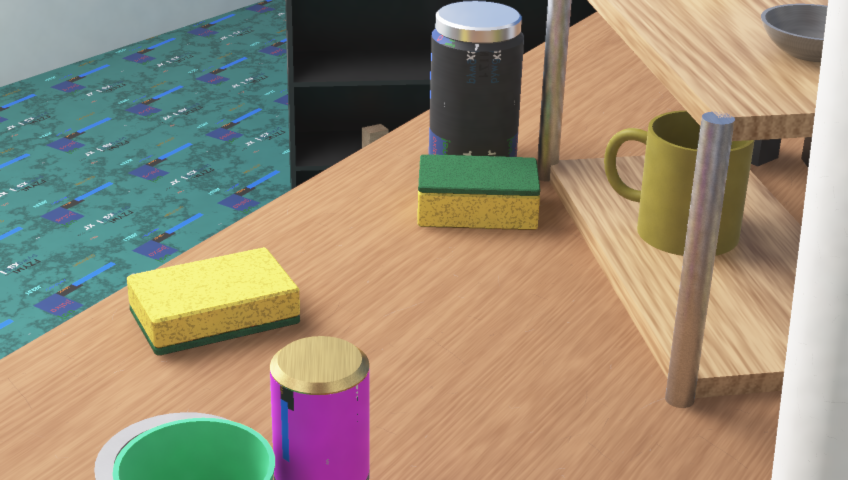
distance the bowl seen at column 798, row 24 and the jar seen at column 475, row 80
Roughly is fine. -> 31 cm.
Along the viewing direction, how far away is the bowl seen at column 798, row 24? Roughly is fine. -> 94 cm.
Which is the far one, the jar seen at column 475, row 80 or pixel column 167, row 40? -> Pixel column 167, row 40.
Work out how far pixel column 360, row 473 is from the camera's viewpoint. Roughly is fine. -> 73 cm.
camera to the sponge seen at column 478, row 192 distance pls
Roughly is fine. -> 112 cm.
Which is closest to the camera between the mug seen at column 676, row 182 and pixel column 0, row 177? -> The mug seen at column 676, row 182.
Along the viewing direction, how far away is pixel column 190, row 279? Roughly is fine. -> 99 cm.
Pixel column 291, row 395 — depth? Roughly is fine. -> 69 cm.
